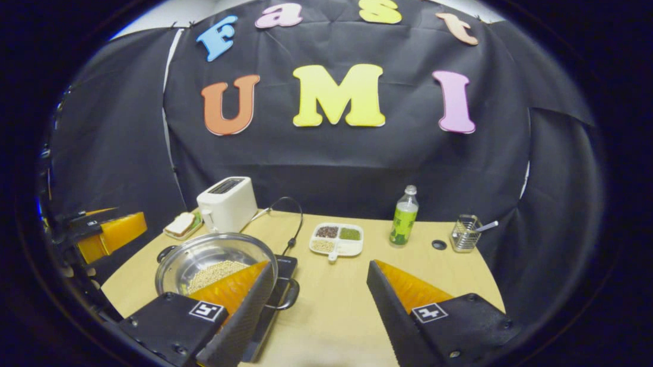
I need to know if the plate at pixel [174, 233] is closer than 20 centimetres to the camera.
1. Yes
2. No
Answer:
2
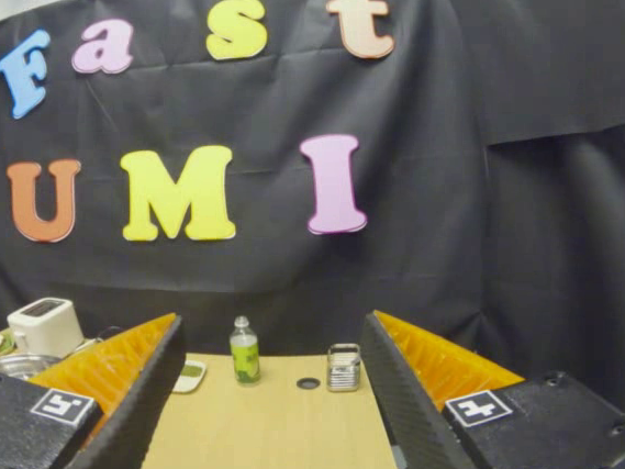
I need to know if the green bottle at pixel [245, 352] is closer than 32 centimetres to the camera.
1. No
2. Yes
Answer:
1
